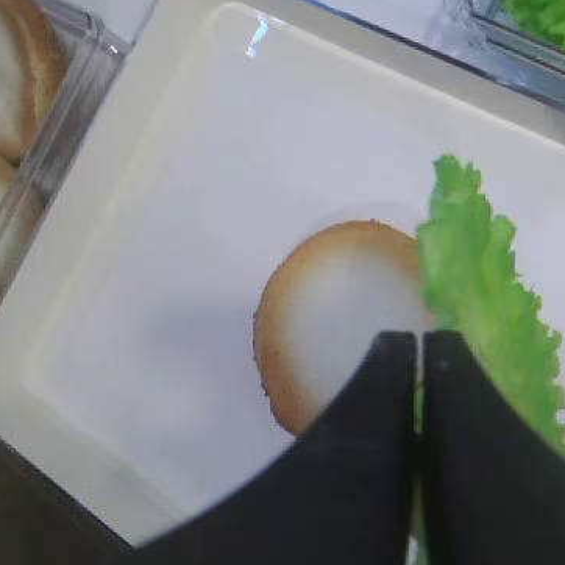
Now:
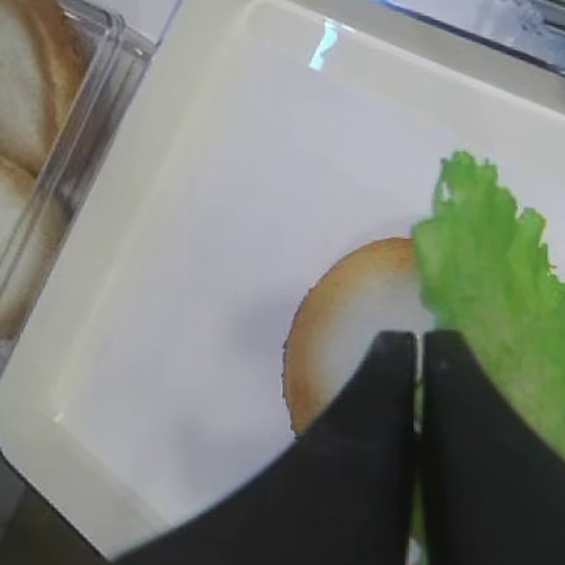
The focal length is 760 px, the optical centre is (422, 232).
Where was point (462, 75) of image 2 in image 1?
[413, 81]
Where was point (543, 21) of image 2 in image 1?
[487, 39]
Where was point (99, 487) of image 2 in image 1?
[74, 451]
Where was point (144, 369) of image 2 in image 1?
[116, 343]
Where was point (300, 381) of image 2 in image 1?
[270, 347]
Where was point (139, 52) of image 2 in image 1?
[114, 51]
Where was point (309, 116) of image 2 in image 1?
[274, 113]
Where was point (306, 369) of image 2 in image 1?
[276, 337]
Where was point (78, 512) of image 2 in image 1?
[57, 473]
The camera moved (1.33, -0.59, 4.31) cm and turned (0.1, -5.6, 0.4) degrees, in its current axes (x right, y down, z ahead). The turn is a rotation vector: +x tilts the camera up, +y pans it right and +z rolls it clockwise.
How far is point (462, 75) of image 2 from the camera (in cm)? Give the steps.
In image 1: (413, 81)
Lens distortion: small
With the camera's turn undone = (413, 81) rotated by (-0.1, 5.6, -0.4) degrees = (486, 82)
Shift in x = 486 - 462 = 24 px
Pixels from centre = 486 - 422 = 64 px
Depth = (focal length × move right - pixels from centre × move ahead) / shift = (760 × 1.33 - 64 × 4.31) / 24 = (1010.8 - 275.84) / 24 = 734.96 / 24 = 30.6 cm
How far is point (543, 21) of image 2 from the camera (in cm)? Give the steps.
In image 1: (487, 39)
Lens distortion: small
With the camera's turn undone = (487, 39) rotated by (-0.1, 5.6, -0.4) degrees = (561, 37)
Shift in x = 561 - 543 = 18 px
Pixels from centre = 561 - 422 = 139 px
Depth = (focal length × move right - pixels from centre × move ahead) / shift = (760 × 1.33 - 139 × 4.31) / 18 = (1010.8 - 599.09) / 18 = 411.71 / 18 = 22.9 cm
